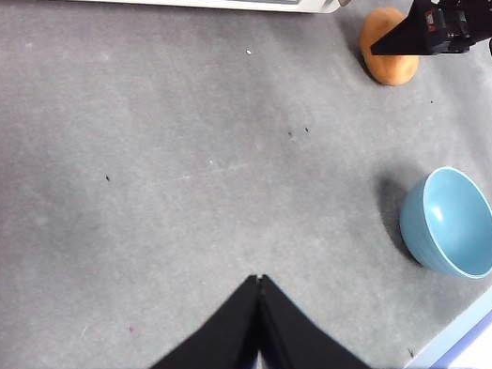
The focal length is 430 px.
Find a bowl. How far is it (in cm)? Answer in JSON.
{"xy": [448, 223], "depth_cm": 50.5}
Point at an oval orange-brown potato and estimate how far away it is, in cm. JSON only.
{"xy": [392, 70], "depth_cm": 51.3}
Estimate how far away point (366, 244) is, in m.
0.44
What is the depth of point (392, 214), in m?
0.48
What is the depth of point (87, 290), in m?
0.29
